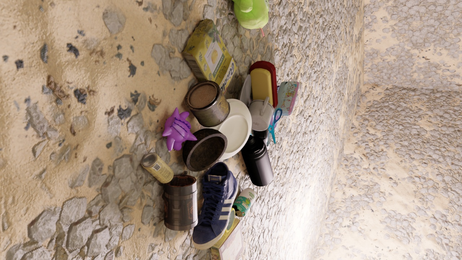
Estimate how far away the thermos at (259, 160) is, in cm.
113.3
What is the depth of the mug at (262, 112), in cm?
106.6
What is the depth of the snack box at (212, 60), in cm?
82.8
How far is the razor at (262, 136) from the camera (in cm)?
121.0
